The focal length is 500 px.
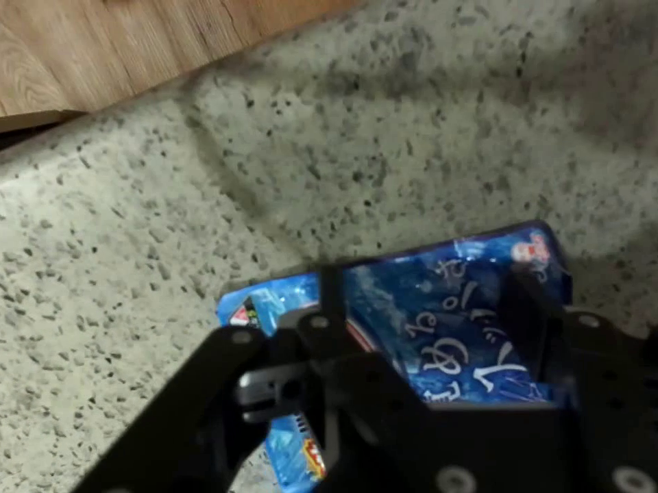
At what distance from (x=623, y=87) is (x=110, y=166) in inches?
6.41

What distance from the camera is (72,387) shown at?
0.596ft

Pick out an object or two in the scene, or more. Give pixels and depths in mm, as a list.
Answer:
- blue sachet (434, 307): 169 mm
- speckled countertop (65, 307): 172 mm

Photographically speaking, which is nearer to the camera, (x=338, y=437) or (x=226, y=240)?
(x=338, y=437)

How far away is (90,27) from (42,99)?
0.158 metres

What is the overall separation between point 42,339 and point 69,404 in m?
0.027

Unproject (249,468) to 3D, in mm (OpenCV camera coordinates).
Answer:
(-31, 86, 195)

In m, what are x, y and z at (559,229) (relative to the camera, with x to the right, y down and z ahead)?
(0.079, -0.006, 0.171)

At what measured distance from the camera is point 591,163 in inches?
6.46

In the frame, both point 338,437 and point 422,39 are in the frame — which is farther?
point 422,39

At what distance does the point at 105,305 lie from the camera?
0.172 meters

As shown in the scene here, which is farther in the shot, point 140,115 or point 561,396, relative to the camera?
point 140,115

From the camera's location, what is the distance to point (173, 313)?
17.5 centimetres

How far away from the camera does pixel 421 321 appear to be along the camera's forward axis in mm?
170

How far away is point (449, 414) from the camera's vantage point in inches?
3.64

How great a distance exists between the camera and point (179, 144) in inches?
6.21

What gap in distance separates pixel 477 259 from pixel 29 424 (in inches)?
6.74

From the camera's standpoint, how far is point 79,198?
0.161 meters
